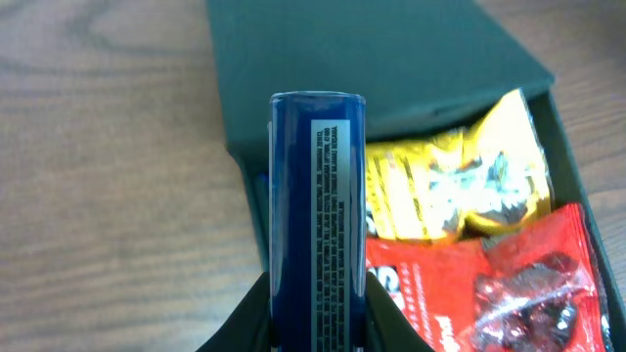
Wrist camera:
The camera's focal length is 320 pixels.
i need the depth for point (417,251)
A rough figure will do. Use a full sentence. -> Relative to the camera, point (417,251) sits at a depth of 19 cm.
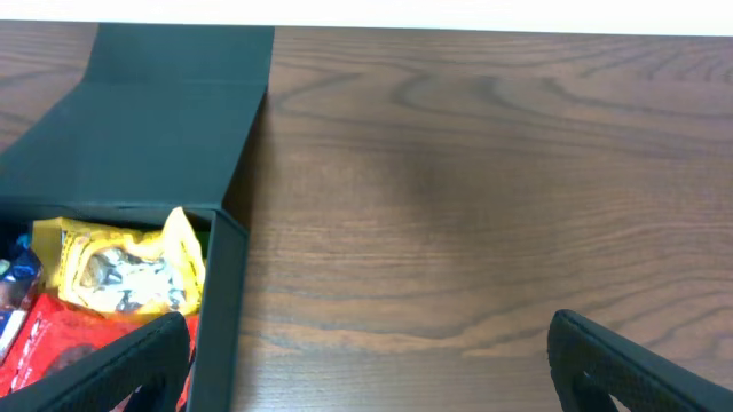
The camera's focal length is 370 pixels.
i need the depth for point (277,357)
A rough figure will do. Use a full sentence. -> Relative to the camera, point (277,357) sits at a depth of 32 cm.
